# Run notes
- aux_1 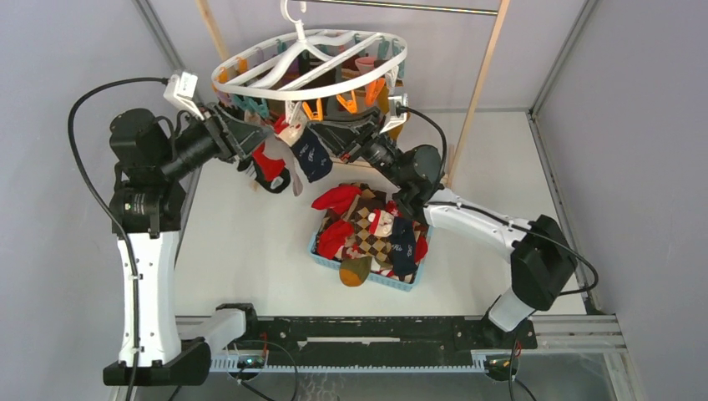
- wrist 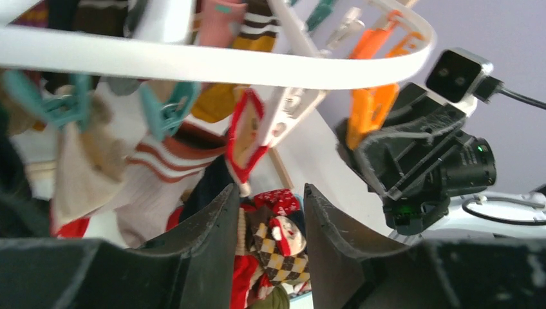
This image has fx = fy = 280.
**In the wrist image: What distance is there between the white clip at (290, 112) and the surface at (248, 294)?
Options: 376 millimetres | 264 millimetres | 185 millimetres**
376 millimetres

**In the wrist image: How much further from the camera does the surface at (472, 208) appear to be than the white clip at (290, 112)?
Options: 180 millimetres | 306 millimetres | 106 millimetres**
180 millimetres

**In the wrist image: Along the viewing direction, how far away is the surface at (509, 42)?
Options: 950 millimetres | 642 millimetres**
642 millimetres

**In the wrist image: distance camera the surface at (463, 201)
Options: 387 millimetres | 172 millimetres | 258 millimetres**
387 millimetres

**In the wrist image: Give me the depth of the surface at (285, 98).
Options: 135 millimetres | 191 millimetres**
191 millimetres

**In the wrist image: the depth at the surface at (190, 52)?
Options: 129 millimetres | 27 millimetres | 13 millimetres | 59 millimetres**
129 millimetres

